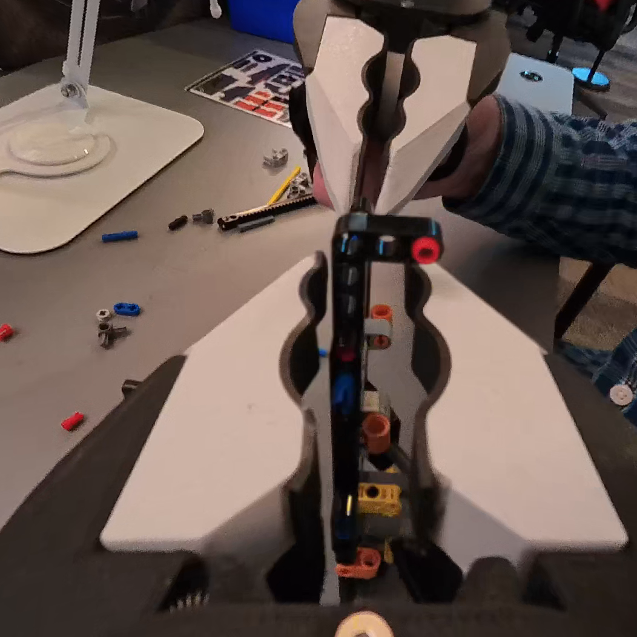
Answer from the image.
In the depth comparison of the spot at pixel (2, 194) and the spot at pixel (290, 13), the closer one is the spot at pixel (2, 194).
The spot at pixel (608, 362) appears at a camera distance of 9.4 in.
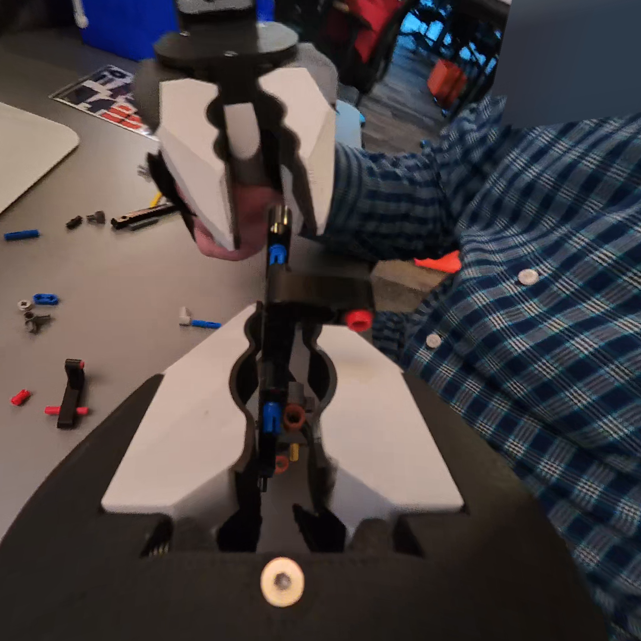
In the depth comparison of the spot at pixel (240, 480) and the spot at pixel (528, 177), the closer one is the spot at pixel (240, 480).
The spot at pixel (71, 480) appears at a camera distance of 2.4 in.
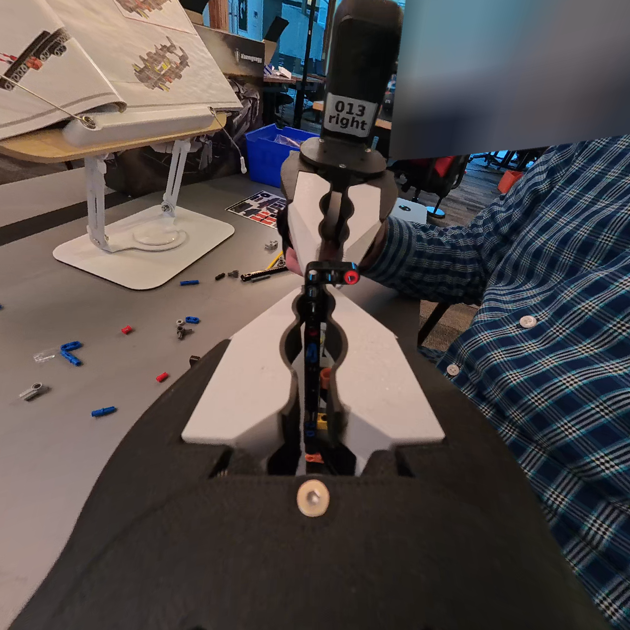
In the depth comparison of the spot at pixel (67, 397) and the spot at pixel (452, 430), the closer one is the spot at pixel (452, 430).
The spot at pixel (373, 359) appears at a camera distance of 3.4 in.
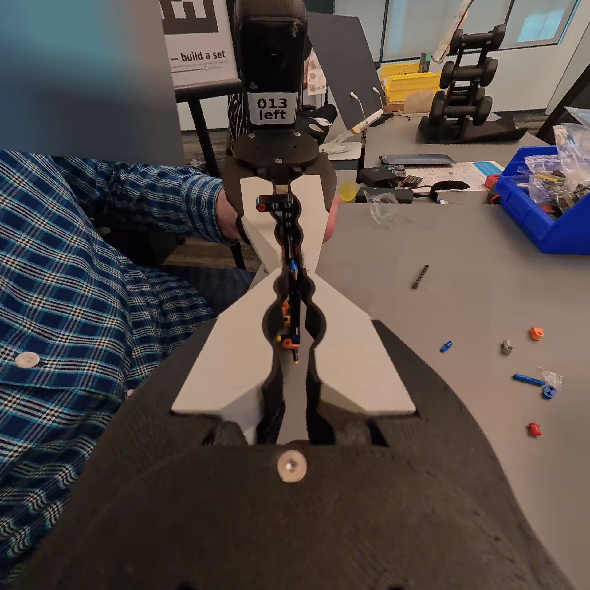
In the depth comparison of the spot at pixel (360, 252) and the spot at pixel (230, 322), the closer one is the spot at pixel (230, 322).
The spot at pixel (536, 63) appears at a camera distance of 136.7 in.
